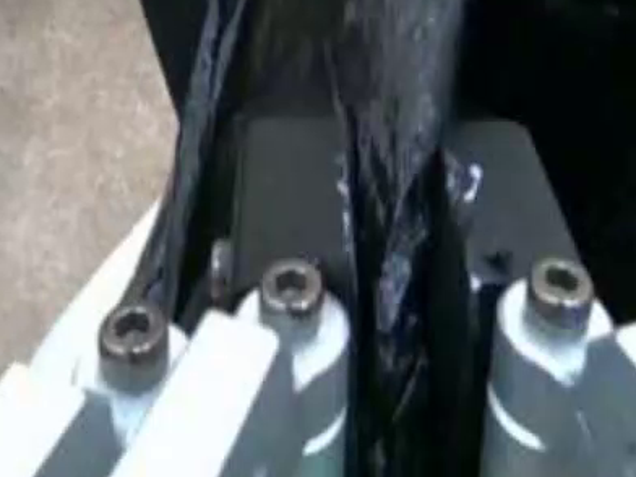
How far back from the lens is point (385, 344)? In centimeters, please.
~10.5 centimetres

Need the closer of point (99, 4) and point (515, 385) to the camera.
Point (515, 385)

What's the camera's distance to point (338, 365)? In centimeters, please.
~9.1 centimetres

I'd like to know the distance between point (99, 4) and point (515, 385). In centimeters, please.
~69.3 centimetres

